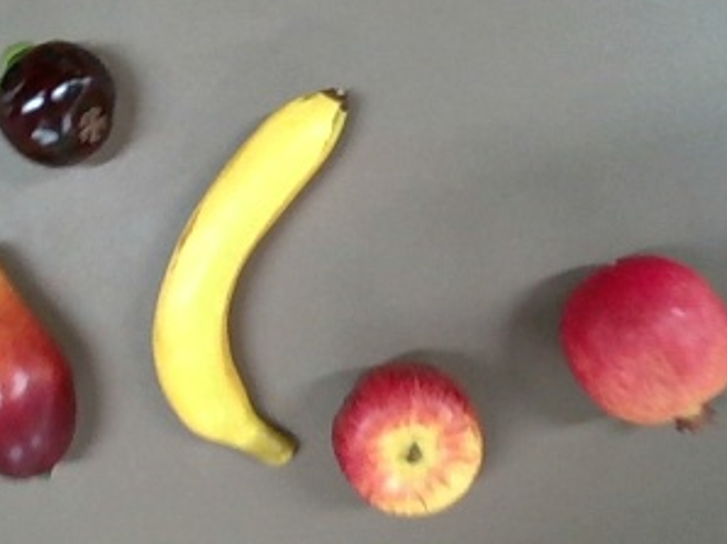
From this camera angle, which side of the plain red pomegranate at (650, 337) should you avoid searching to find the small dark round fruit at (52, 96): right or left?
[A] left
[B] right
=> B
Listing them right to left as the camera sees them, which should I name first, the plain red pomegranate at (650, 337) or the banana at (286, 150)?
[A] the banana
[B] the plain red pomegranate
=> B
If the image is given a quarter turn counterclockwise, would the small dark round fruit at (52, 96) end up above or below the banana at (286, 150)?
[A] below
[B] above
=> A
